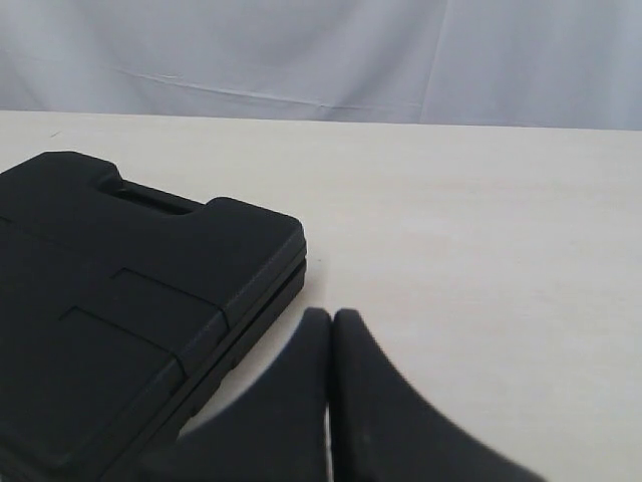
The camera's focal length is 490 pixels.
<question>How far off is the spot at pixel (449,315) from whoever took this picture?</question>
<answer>36.9cm, roughly.</answer>
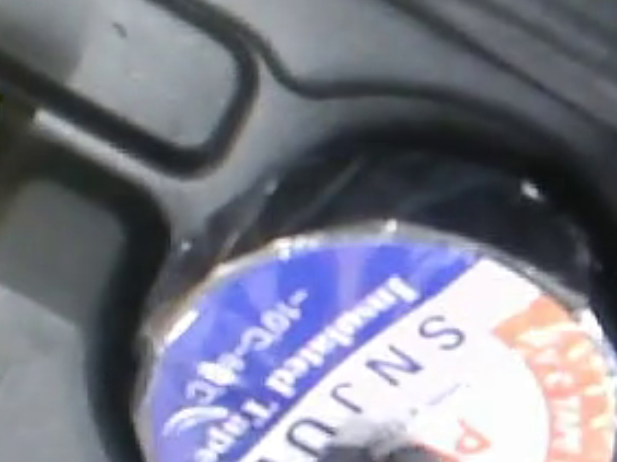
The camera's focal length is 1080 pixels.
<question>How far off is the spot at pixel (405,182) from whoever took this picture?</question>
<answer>10.7cm, roughly.</answer>
